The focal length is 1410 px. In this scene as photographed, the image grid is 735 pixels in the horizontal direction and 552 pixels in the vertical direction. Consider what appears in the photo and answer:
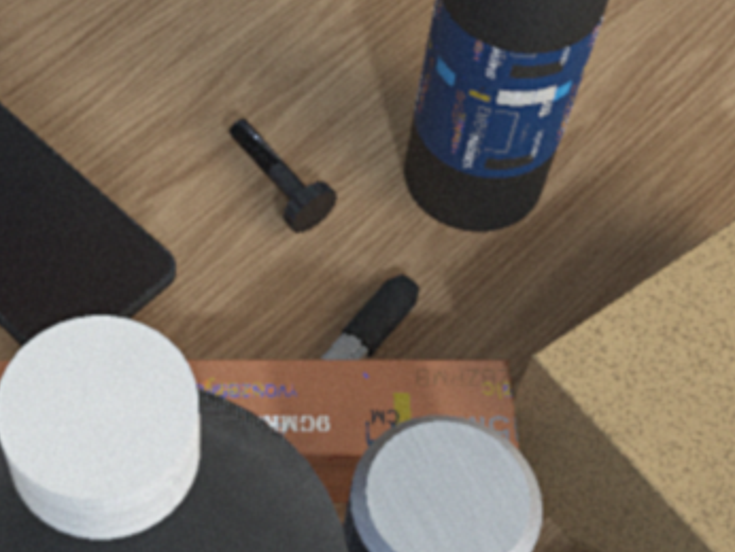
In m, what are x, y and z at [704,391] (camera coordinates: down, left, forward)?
(0.038, -0.110, 0.480)

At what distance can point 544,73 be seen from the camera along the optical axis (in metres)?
0.52

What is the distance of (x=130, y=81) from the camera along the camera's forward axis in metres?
0.63

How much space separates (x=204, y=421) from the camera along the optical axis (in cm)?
24.4

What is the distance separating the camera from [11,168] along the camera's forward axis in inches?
23.16

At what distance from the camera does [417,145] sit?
581mm

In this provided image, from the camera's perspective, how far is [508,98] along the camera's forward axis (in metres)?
0.53

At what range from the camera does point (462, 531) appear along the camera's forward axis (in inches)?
15.32

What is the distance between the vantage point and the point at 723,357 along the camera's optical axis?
0.49 meters

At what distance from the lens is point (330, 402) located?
0.50 meters
